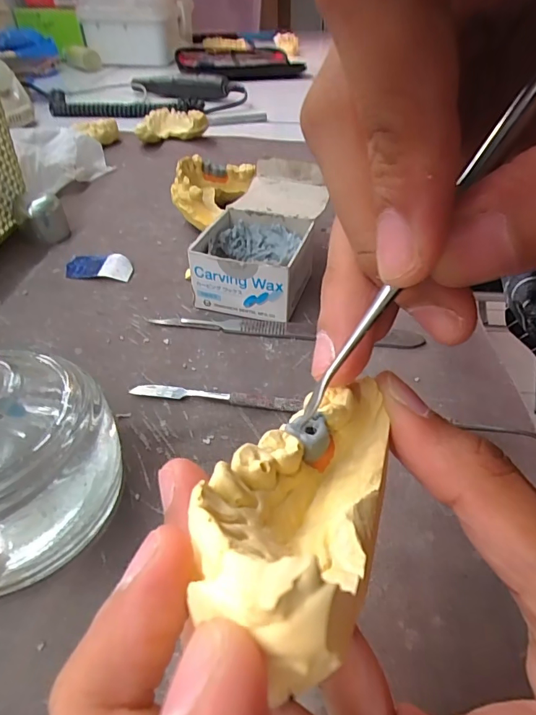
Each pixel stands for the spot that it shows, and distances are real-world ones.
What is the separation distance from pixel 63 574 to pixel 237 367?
0.110 m

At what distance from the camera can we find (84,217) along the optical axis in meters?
0.331

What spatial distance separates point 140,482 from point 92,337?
0.310 feet

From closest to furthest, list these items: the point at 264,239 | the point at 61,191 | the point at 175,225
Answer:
the point at 264,239 → the point at 175,225 → the point at 61,191

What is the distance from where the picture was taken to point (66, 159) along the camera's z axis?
1.168 feet

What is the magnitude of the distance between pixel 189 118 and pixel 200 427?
38.5 cm

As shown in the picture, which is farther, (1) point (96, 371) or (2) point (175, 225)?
(2) point (175, 225)

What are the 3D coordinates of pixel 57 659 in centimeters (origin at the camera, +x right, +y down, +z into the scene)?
(-5.8, 8.3, 12.3)

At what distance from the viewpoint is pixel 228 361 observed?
217 millimetres

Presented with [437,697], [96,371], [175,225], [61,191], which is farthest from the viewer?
[61,191]

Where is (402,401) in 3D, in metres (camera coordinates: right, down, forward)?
(0.029, 0.009, 0.096)

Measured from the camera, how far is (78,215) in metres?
0.333

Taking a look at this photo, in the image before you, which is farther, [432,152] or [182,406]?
[182,406]

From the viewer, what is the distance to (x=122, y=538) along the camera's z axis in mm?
151

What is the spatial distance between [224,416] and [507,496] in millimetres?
124

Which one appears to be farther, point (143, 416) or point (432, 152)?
point (143, 416)

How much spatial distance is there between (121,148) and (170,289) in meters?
0.259

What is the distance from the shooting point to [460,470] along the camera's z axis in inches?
3.49

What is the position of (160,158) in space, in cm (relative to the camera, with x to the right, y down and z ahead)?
(-10.4, -19.3, 43.2)

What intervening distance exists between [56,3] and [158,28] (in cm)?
18.0

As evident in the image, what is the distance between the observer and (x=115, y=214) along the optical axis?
33.1 centimetres

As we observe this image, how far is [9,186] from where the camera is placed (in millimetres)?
289

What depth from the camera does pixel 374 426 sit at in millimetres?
98
